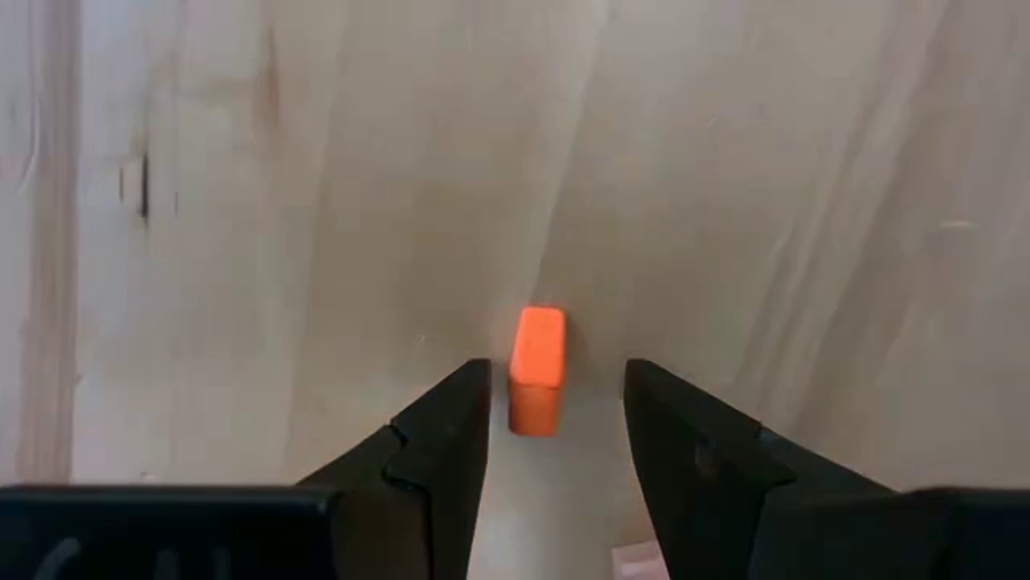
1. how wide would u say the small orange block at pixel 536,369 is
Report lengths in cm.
roughly 1.1 centimetres
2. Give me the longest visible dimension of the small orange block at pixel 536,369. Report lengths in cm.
roughly 2.5 centimetres
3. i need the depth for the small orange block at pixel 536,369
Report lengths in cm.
roughly 9.9 centimetres
